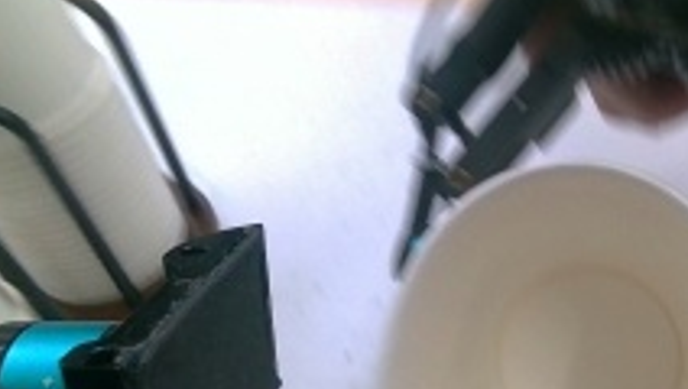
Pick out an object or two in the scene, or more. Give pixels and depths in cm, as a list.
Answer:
- cup [579,374]: 10.6 cm

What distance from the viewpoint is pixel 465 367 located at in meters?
0.109

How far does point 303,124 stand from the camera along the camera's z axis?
449 millimetres

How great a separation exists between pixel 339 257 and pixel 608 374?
265 millimetres

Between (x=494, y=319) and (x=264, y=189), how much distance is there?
306mm

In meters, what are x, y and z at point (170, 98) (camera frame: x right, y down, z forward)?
(-0.109, -0.060, 0.489)

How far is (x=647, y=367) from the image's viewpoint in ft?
0.325

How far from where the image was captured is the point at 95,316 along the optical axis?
1.145 ft

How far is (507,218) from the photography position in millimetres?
109

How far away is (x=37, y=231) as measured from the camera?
319 mm

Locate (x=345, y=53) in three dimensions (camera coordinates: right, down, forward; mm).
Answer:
(4, -95, 496)

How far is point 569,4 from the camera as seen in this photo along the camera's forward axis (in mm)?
157

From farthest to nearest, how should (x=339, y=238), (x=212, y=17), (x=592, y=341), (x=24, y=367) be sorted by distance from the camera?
1. (x=212, y=17)
2. (x=339, y=238)
3. (x=592, y=341)
4. (x=24, y=367)

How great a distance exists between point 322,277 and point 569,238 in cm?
25.4

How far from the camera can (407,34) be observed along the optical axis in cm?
50.3

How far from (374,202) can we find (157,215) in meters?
0.110

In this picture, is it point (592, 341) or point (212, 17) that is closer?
point (592, 341)

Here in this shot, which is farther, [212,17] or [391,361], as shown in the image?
[212,17]
